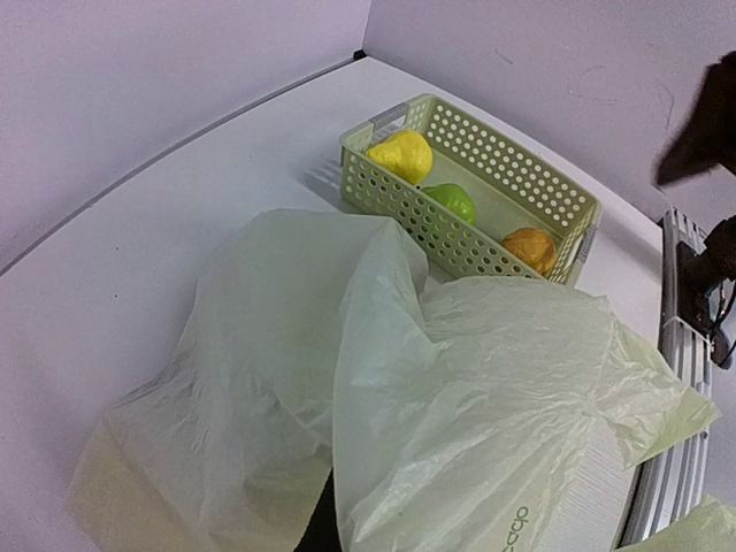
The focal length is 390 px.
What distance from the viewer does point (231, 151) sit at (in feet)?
1.661

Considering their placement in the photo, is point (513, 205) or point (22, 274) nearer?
point (22, 274)

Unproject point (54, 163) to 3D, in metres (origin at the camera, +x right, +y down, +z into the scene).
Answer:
(-0.361, -0.126, 0.360)

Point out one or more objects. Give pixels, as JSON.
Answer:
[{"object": "bag", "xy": [460, 391]}]

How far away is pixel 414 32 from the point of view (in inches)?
27.58

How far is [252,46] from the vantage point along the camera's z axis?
53.2 cm

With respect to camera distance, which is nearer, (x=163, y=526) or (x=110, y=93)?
(x=163, y=526)

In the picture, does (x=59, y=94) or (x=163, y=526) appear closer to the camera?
(x=163, y=526)

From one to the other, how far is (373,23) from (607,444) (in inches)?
33.73

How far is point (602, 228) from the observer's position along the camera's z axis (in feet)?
1.800

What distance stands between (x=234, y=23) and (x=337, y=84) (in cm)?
23.9

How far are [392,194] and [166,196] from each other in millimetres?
276

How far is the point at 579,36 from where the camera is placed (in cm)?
52.7

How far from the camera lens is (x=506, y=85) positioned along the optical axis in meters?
0.667

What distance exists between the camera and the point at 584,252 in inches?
14.77

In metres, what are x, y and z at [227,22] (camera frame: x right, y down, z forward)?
(-0.184, -0.350, 0.459)

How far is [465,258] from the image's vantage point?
1.310 ft

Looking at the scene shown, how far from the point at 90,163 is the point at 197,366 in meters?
0.312
